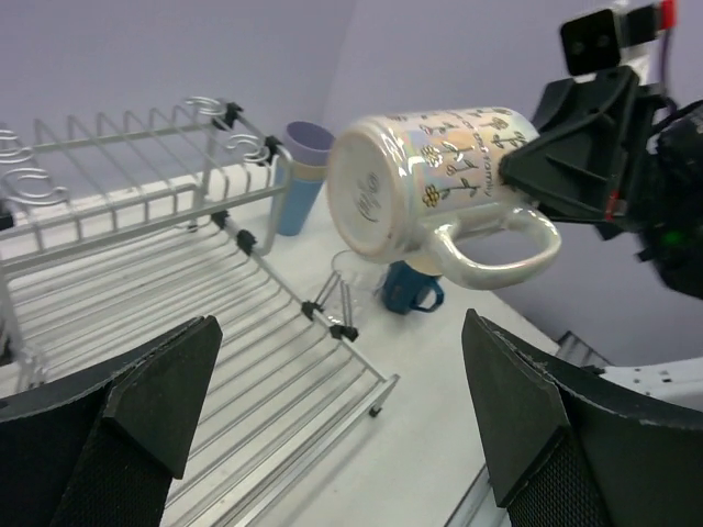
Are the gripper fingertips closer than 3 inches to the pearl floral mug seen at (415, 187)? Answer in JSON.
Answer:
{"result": false}
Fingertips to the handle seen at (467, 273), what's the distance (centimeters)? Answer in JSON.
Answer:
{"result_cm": 10.6}
